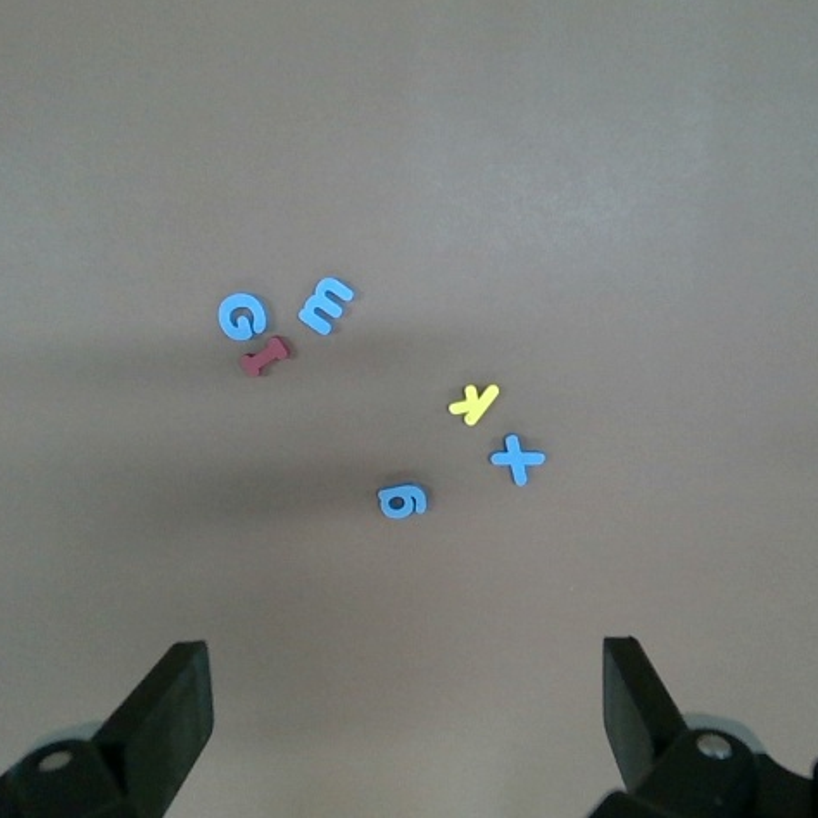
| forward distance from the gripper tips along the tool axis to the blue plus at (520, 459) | 310 millimeters. |
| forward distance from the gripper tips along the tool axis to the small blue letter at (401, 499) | 319 millimeters. |
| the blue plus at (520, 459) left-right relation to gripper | Right. |
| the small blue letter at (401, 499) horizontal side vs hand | Left. |
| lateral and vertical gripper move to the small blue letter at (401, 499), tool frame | 23 millimeters to the left and 45 millimeters down. |
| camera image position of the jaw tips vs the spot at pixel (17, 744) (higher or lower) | Higher. |
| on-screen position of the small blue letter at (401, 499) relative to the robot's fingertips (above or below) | Above. |
